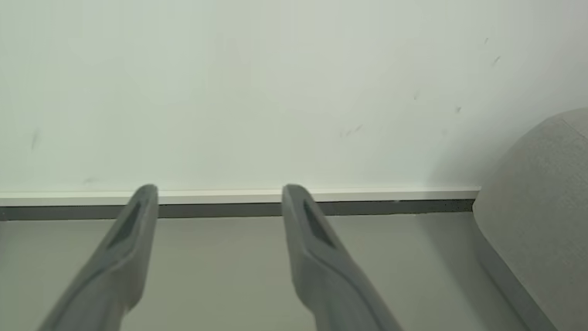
The surface at x=513, y=149 closer than 1.6 m to the lens?
Answer: Yes.
is the surface at x=278, y=111 nearer to camera compared to the surface at x=206, y=217
Answer: Yes.
From this vantage point, how far off is the surface at x=586, y=48 (meters)?
Answer: 0.708
Is the surface at x=585, y=122 nearer the camera than the surface at x=436, y=220, or is it the reverse?
Answer: surface at x=585, y=122
How far away from the viewer does the surface at x=477, y=321 sit (meters)?
Answer: 0.678
